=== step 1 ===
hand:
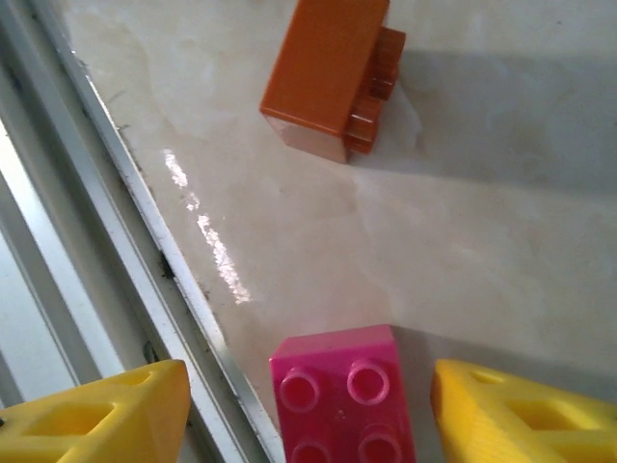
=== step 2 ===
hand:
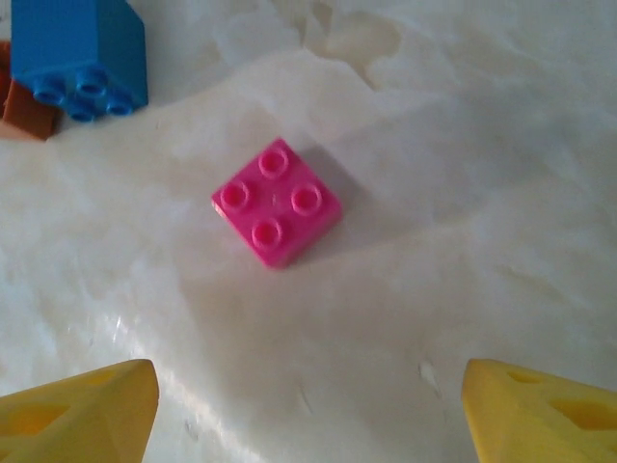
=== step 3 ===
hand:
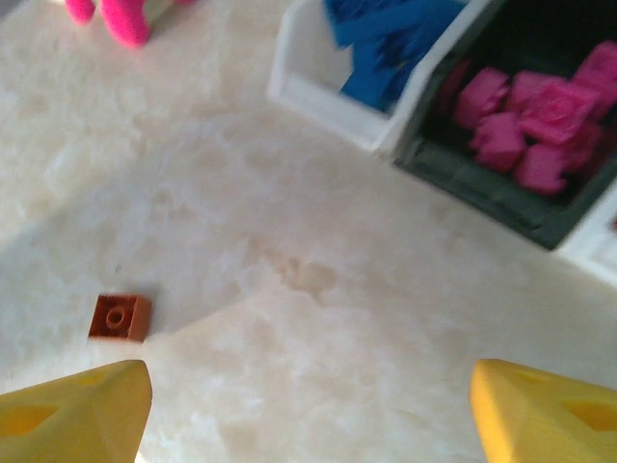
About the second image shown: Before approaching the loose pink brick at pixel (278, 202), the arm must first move 1.0 cm to the left and 2.9 cm up.
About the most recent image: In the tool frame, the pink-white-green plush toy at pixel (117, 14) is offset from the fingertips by 19.0 cm to the left, 10.8 cm up and 36.3 cm forward.
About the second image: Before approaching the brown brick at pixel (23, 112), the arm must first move 10.6 cm to the left and 5.3 cm up.
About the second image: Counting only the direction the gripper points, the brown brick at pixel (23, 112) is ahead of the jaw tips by 7.7 cm.
